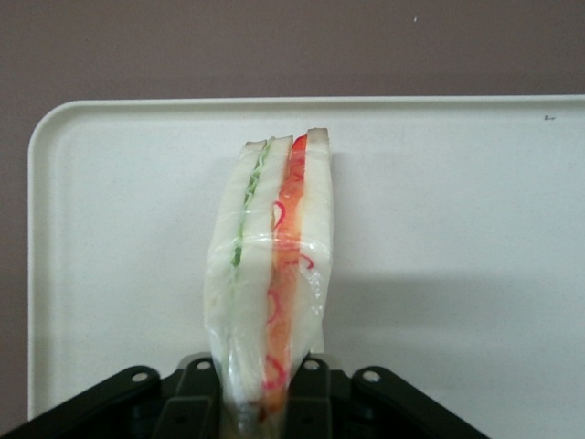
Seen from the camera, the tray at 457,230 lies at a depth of 9 in.
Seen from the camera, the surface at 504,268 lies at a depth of 9 in.
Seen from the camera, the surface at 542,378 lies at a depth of 9 in.
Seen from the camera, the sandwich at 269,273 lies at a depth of 5 in.
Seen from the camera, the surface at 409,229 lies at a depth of 9 in.
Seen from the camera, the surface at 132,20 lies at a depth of 9 in.
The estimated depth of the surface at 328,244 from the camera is 5 in.
